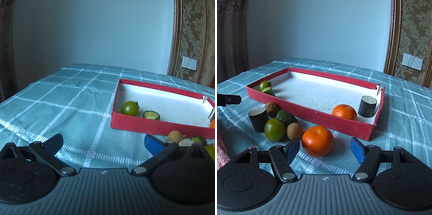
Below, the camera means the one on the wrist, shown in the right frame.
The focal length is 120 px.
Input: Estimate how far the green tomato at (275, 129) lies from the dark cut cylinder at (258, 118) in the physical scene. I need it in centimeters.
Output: 4.4 cm.
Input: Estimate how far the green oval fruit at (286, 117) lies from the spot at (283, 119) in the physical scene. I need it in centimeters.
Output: 0.6 cm.
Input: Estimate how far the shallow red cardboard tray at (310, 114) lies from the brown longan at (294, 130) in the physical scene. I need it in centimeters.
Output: 4.4 cm.
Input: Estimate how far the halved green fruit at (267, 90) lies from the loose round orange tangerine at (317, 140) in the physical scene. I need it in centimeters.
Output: 18.1 cm.
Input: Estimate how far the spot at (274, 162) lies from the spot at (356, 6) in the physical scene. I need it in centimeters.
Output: 95.5 cm.
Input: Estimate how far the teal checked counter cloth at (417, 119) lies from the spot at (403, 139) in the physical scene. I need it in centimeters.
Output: 10.4 cm.
